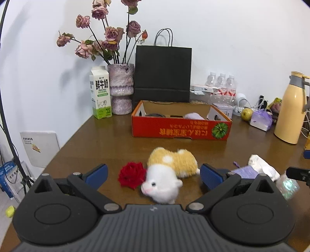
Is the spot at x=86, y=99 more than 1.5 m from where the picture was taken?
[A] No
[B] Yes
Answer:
[A]
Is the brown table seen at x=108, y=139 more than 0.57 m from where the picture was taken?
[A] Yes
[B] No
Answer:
[B]
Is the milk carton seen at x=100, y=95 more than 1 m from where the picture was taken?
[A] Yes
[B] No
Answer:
[B]
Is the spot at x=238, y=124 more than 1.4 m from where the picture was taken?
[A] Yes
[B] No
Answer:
[B]
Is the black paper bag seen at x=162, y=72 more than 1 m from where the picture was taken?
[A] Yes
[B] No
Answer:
[B]
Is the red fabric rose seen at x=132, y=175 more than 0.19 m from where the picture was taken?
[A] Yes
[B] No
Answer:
[A]
